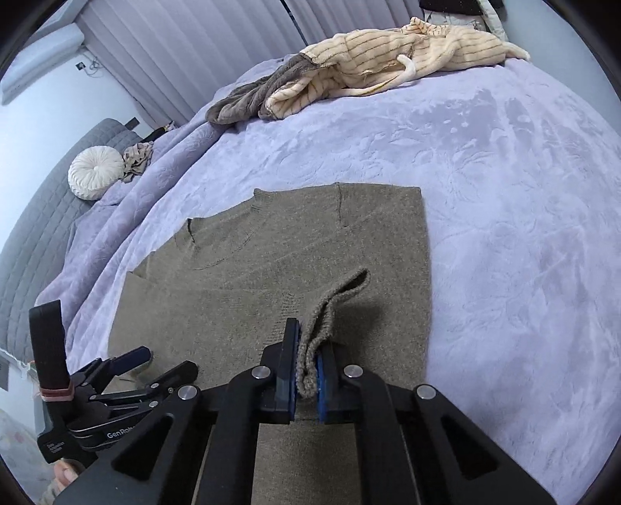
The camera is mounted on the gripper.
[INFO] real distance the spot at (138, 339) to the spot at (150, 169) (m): 0.477
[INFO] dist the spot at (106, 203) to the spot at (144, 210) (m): 0.656
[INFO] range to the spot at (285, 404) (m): 0.067
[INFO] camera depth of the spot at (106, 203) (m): 0.823
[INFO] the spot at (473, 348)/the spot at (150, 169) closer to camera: spot at (473, 348)
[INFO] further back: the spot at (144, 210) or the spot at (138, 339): spot at (144, 210)
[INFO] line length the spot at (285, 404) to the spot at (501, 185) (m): 0.234
